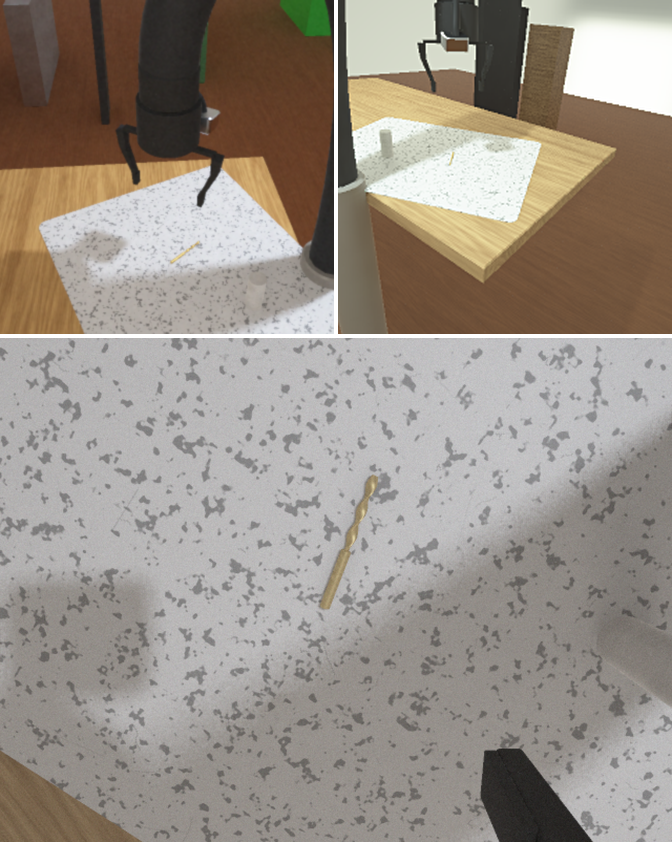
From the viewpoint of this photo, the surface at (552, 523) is 0.22 m away.
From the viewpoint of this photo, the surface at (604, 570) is 0.22 m away.
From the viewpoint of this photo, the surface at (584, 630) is 0.23 m away.
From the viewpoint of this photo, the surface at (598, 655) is 0.23 m away.
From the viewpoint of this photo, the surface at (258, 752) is 0.25 m away.
